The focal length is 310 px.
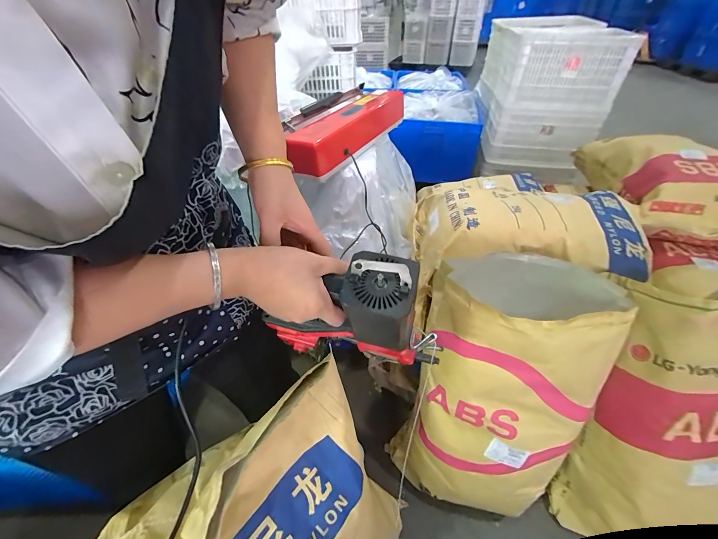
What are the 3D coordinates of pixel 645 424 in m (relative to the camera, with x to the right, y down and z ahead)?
(0.610, 0.330, 0.666)

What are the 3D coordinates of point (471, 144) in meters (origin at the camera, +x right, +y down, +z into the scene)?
(0.655, -0.722, 1.817)

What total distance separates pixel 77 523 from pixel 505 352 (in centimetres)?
148.7

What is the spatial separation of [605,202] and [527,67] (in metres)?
0.970

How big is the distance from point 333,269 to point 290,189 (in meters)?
0.102

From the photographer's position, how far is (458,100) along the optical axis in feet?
6.621

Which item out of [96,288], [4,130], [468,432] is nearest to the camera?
[4,130]

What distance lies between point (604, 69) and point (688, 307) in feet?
4.745

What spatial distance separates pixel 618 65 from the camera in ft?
4.737

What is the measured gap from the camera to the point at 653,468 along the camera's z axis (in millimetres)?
685

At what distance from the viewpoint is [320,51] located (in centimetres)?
106.3

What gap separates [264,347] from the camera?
51.9 cm

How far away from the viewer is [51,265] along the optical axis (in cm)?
19.5

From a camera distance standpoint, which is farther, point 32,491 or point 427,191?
point 427,191

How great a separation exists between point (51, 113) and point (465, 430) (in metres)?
0.811

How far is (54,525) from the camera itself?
3.353 ft

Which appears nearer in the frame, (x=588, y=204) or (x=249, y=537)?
(x=249, y=537)

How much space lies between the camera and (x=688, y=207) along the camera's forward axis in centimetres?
104.2

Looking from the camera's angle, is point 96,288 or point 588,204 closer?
point 96,288

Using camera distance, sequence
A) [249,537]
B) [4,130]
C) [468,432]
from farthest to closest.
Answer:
[468,432] > [249,537] > [4,130]

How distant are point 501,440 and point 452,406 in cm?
12.1

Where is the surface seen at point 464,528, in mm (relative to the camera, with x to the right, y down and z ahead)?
(288, 704, 851)

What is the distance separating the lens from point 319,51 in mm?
1062
